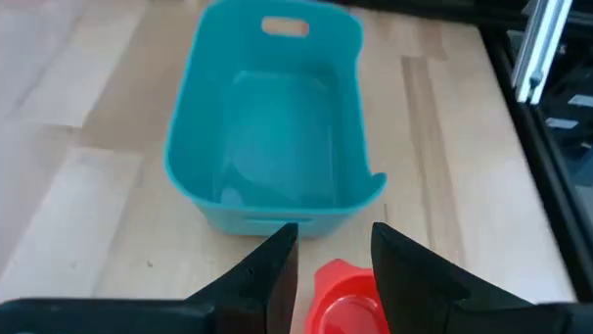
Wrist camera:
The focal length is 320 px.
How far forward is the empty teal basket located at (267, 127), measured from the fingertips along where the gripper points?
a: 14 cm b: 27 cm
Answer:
a
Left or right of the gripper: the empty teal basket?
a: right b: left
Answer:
b
